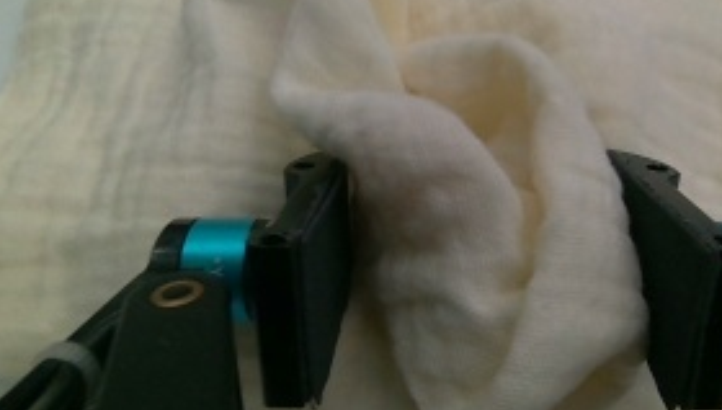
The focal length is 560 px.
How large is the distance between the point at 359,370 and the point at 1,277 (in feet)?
0.214

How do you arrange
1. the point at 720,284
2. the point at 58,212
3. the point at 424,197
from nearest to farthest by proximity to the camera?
the point at 720,284, the point at 424,197, the point at 58,212

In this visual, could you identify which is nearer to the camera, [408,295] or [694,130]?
[408,295]

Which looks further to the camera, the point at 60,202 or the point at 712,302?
the point at 60,202

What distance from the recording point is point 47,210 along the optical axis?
108mm

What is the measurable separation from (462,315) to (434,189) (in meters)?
0.019

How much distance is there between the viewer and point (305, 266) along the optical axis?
0.243 feet

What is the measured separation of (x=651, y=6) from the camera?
0.124 meters

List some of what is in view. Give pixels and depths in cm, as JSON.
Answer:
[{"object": "cloth", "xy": [480, 179], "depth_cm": 8.5}]

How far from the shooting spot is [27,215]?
0.107m

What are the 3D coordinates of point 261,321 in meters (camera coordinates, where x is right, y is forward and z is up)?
(-0.013, 0.076, -0.015)

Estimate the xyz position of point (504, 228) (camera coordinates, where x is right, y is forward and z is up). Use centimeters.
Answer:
(2.2, 8.3, -0.4)

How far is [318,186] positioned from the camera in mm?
86

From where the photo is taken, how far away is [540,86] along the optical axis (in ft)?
0.301

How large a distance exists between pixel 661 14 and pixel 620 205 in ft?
0.221

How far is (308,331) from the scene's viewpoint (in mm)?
76

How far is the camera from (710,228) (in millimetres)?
69

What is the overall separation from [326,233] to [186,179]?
3.7 centimetres
